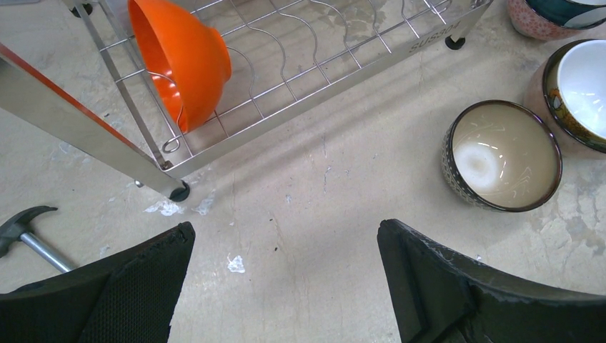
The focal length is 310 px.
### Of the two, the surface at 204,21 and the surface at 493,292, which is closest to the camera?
the surface at 493,292

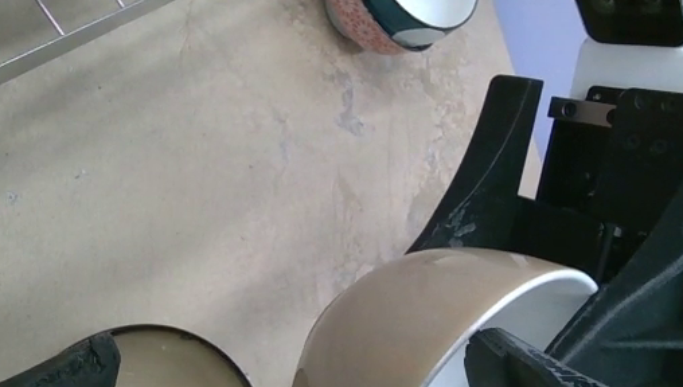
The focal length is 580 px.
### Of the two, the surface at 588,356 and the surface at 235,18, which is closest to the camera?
the surface at 588,356

